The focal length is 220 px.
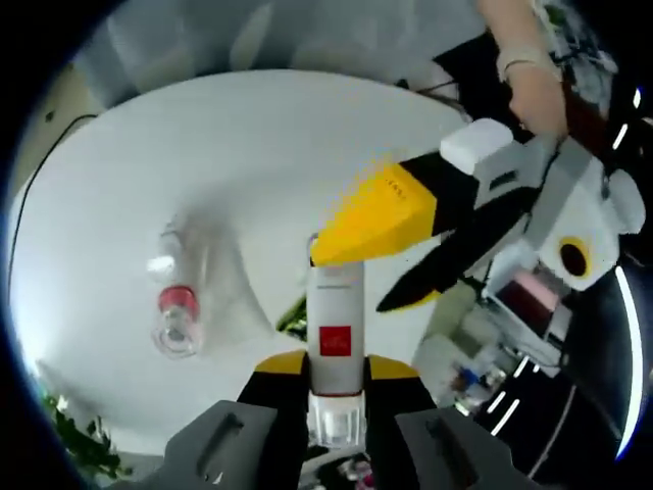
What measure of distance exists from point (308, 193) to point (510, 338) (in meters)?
4.168

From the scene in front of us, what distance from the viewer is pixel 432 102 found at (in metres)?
0.324

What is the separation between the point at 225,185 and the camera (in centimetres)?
24.0

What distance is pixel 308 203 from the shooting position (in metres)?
0.309

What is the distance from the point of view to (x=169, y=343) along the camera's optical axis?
12.3 centimetres

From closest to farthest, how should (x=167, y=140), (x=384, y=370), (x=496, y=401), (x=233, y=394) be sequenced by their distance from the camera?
(x=384, y=370) → (x=167, y=140) → (x=233, y=394) → (x=496, y=401)

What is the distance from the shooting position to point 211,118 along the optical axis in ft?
0.624

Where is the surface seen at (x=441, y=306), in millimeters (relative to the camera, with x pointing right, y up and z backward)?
(1299, -640, -2471)

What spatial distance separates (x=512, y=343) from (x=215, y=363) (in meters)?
4.220

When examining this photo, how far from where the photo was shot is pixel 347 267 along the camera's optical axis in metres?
0.106

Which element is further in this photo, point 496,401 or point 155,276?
point 496,401

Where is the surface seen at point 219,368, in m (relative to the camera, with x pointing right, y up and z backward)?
(-0.247, -0.234, -0.361)

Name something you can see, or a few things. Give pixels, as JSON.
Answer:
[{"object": "small clear bottle", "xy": [176, 306]}]

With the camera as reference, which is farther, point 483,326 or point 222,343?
point 483,326

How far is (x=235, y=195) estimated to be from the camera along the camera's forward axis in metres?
0.252

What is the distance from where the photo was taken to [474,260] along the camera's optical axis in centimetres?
12.1

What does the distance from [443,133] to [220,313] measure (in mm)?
555

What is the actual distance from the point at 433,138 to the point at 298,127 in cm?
28.0
